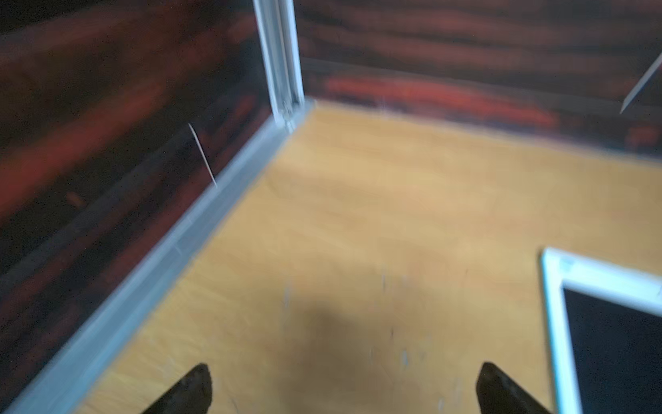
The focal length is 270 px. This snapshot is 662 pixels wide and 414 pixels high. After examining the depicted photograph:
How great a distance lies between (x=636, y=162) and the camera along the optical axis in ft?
1.061

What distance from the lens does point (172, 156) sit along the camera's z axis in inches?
11.36

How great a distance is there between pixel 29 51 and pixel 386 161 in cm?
30.3

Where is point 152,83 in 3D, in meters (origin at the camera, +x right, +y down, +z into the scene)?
(-0.162, -0.104, 0.255)

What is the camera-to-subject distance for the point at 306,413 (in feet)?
0.548

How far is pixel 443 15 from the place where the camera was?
1.098 ft

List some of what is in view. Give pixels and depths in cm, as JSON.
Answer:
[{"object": "tall tablet", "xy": [631, 355], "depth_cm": 17.8}]

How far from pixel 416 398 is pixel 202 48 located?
0.363 metres

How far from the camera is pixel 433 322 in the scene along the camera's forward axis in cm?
20.2

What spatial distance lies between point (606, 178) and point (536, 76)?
13.9cm

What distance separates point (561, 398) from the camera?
0.538 feet

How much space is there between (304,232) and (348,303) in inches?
3.21

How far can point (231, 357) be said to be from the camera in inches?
7.57

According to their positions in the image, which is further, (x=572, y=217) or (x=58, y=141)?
(x=572, y=217)

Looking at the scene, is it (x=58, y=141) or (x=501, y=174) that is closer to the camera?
(x=58, y=141)

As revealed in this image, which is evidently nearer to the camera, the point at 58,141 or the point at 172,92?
the point at 58,141

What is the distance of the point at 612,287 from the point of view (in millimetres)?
212

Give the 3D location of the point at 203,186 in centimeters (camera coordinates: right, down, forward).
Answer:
(-15.3, -2.2, 33.1)
